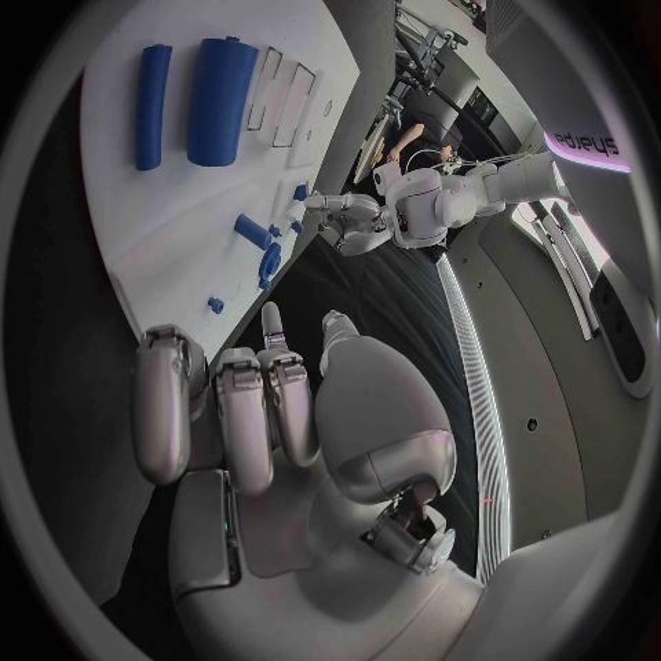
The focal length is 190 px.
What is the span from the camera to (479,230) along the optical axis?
1.863 m

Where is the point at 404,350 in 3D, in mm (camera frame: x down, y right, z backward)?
(97, 466, -1045)

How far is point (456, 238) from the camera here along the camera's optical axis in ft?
7.677

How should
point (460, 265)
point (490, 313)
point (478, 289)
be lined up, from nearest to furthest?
point (490, 313), point (478, 289), point (460, 265)

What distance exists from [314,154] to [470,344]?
5.938ft

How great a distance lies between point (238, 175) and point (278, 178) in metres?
0.088

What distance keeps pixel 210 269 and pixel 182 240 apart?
0.048m

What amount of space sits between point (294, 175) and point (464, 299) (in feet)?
7.391

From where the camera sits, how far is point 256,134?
12.5 cm

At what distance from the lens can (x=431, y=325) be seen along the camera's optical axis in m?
1.404

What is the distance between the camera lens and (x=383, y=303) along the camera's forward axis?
47.28 inches

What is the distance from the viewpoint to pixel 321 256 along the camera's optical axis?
43.82 inches

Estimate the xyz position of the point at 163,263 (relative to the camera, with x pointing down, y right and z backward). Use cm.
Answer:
(-3.6, -11.1, -9.4)

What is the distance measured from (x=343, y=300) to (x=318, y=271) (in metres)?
0.193

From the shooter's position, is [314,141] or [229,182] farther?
[314,141]

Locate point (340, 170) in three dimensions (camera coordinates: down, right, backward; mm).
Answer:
(-412, 48, -511)

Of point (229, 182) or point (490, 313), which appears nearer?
point (229, 182)

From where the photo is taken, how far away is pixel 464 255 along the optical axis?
2032mm

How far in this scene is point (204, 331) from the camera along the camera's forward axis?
210mm

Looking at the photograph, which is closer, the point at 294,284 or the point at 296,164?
the point at 296,164

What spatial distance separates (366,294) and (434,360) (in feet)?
2.001

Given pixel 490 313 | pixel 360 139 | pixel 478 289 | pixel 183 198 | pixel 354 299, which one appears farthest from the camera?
pixel 478 289

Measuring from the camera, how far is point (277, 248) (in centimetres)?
31.9
